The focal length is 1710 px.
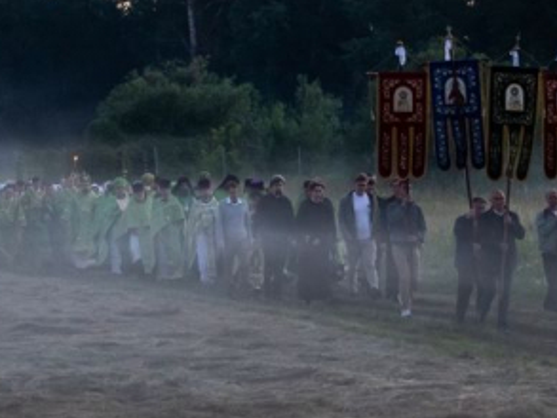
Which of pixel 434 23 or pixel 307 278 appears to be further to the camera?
pixel 434 23

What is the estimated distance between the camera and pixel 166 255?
35920 millimetres

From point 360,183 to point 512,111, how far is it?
15.9ft

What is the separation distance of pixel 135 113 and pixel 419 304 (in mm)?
32566

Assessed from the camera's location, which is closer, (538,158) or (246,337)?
(246,337)

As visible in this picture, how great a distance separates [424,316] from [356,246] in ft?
14.0

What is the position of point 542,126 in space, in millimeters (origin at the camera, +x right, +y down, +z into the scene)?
(4316, -1354, 27845)

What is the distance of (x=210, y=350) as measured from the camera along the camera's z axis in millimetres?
21222

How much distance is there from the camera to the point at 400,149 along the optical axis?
27103 mm

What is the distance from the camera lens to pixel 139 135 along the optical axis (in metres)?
59.7

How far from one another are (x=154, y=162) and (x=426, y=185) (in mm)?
11348

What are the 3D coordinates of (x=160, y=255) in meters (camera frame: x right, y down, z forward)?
(-2.46, 0.98, 35.99)

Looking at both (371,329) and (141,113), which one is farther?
(141,113)

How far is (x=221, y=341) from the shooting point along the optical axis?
22.3 metres

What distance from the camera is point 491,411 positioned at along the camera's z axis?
50.5ft

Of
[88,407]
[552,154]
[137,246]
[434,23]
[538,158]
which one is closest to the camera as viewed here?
[88,407]

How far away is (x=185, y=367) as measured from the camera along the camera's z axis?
19.5 meters

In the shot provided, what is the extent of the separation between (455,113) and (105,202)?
1331 centimetres

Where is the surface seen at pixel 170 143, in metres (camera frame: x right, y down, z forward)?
(-3.65, -2.21, 58.26)

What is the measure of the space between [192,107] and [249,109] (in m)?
2.80

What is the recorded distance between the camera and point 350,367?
1906 cm

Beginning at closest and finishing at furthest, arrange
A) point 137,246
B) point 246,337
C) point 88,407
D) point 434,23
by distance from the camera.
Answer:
point 88,407, point 246,337, point 137,246, point 434,23

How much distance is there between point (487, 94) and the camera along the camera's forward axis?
26.3m
